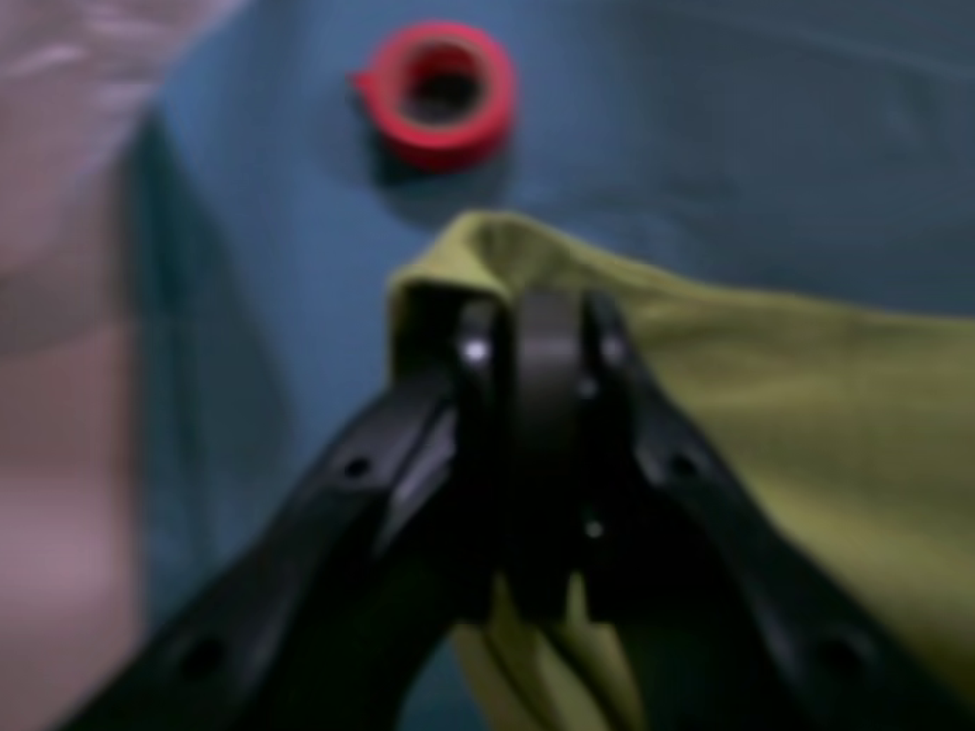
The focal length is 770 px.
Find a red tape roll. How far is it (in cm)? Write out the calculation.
Position in the image: (434, 85)
Opposite edges: (409, 27), (477, 163)
Size in the image = √((477 − 409)² + (163 − 27)²) = 152 px
Real size ≈ 5.2 cm
Distance from the camera = focal length × real size / size in the image = 770 × 5.2 / 152 = 26.3 cm
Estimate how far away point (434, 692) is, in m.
0.212
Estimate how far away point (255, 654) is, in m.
0.063
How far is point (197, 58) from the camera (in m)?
0.270
